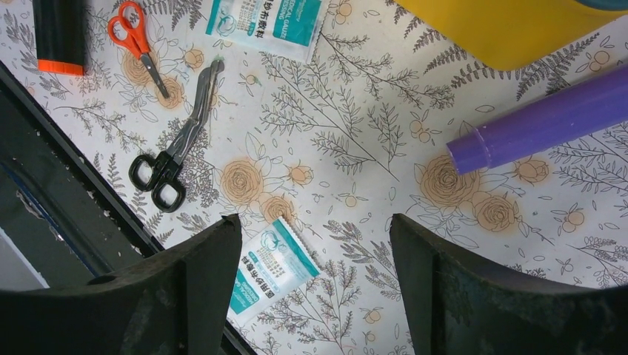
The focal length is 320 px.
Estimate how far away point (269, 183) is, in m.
0.278
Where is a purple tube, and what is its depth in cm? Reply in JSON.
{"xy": [587, 107], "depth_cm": 19.1}
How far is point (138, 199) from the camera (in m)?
0.313
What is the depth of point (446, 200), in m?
0.245
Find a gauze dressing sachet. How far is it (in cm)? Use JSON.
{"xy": [275, 266], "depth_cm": 28.1}
